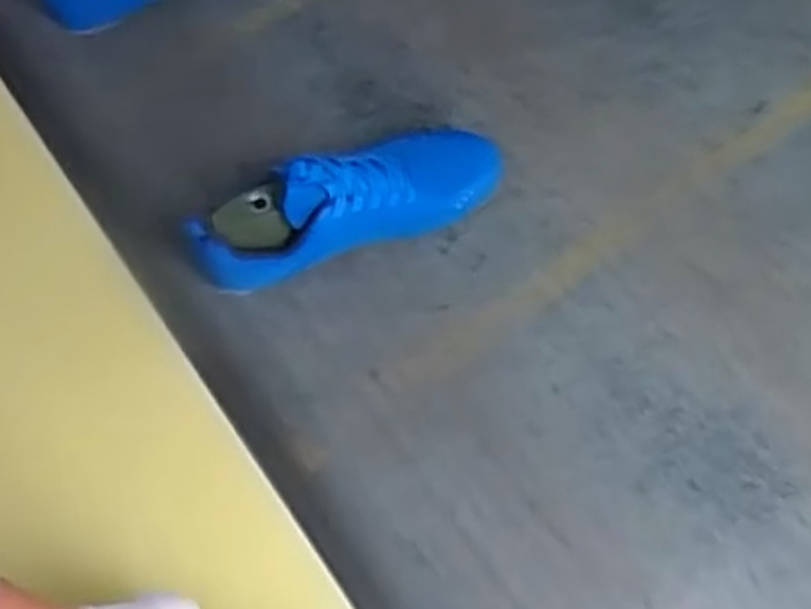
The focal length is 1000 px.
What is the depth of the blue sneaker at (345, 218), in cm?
76.2
